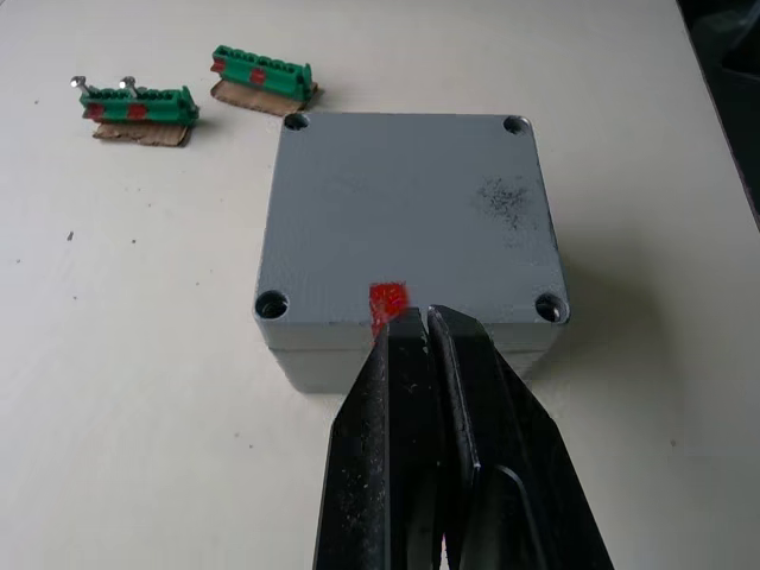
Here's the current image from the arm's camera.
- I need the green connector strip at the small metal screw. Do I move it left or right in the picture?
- left
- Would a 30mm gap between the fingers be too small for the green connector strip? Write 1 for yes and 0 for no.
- 0
